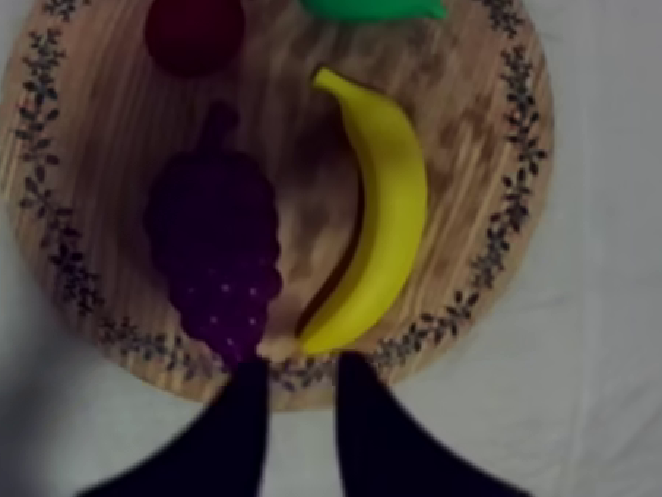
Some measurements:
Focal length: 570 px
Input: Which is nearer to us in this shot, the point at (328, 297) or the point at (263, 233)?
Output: The point at (263, 233)
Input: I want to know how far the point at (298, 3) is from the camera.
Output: 270 mm
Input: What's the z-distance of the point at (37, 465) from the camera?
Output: 299 mm
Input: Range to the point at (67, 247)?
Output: 267 mm
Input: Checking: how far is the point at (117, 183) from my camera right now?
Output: 269 mm
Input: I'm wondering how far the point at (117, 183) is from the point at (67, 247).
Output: 42 mm
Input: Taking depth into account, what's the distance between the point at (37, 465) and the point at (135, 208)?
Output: 178 mm
